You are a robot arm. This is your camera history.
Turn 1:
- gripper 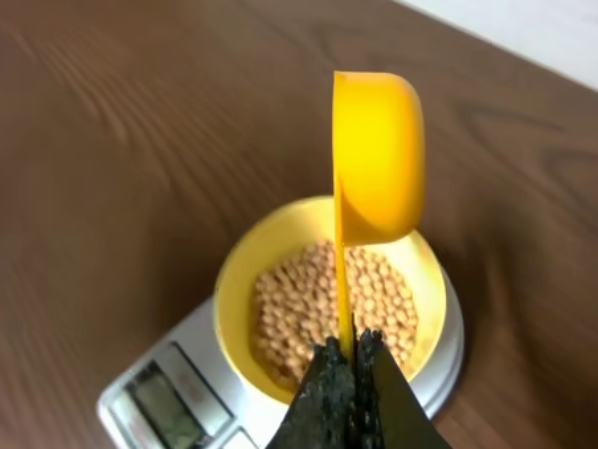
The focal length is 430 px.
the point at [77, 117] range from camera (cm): 46
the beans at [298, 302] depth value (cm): 25
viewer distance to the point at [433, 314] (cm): 22
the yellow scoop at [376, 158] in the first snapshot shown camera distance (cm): 11
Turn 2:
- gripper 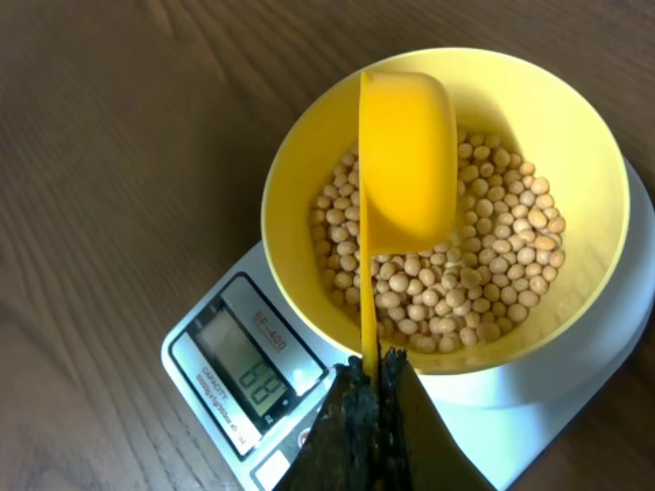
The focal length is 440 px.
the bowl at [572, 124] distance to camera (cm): 15
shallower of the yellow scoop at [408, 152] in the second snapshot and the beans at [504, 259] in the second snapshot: yellow scoop
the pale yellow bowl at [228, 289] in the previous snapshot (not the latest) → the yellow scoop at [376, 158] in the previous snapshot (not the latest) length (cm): 14
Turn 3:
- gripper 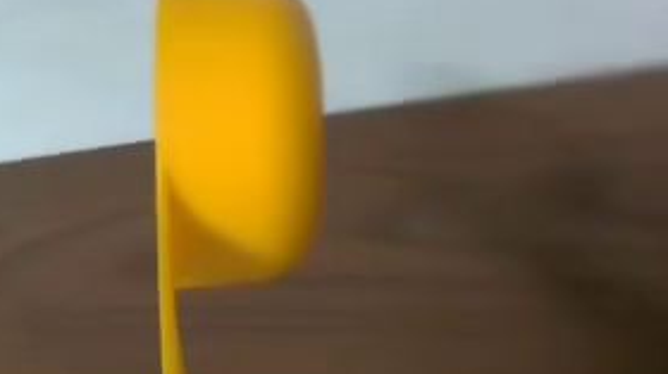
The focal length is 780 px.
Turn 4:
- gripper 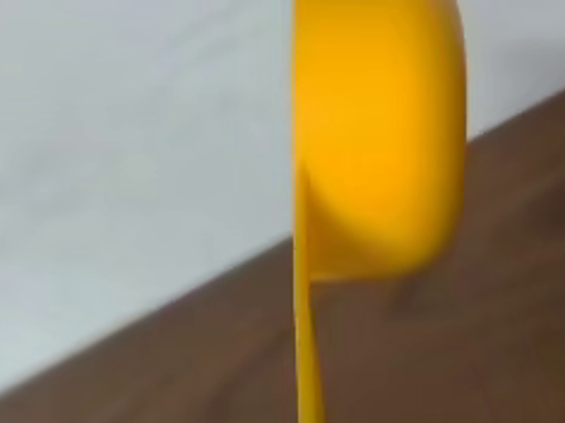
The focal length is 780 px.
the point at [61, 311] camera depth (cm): 55
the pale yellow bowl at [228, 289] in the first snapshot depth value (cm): 23
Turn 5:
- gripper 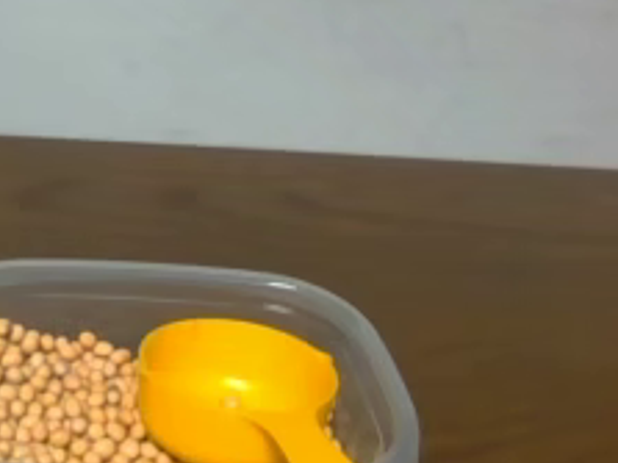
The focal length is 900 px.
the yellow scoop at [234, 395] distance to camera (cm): 28
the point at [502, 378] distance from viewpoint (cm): 46
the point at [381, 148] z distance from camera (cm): 68
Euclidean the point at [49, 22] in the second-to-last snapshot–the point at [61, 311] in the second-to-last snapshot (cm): 22
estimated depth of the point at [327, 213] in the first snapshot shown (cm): 26
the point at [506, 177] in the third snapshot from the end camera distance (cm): 43
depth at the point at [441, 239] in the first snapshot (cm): 32
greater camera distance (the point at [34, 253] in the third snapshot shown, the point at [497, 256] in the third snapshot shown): point at [34, 253] in the third snapshot shown
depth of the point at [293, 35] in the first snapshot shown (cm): 49
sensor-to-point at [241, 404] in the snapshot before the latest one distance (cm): 45
